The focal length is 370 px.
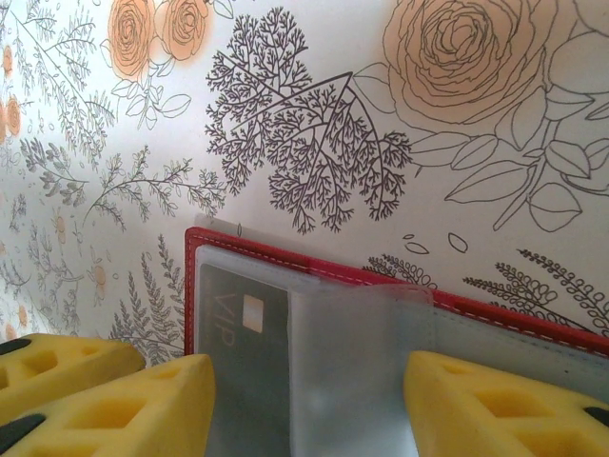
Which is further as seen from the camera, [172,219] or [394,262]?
[172,219]

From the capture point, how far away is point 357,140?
0.101 m

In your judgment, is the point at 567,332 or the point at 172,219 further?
the point at 172,219

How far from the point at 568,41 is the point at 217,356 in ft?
0.429

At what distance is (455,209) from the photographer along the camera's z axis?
0.285 feet

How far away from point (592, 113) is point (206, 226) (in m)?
0.122

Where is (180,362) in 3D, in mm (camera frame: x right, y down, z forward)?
(-29, 31, 84)

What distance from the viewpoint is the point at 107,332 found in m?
0.213

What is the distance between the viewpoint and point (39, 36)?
22.6 cm

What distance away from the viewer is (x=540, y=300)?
78mm

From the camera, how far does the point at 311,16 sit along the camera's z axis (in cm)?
10.5

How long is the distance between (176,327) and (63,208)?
130mm

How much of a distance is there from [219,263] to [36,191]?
0.693 ft

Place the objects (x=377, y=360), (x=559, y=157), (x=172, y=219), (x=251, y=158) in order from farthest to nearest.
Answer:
(x=172, y=219)
(x=251, y=158)
(x=377, y=360)
(x=559, y=157)

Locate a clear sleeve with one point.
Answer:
[352,372]

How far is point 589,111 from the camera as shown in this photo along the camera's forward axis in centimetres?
7.0

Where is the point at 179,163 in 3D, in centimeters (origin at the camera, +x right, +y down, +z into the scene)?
(-5.2, -2.7, 15.2)

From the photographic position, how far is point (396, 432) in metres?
0.098
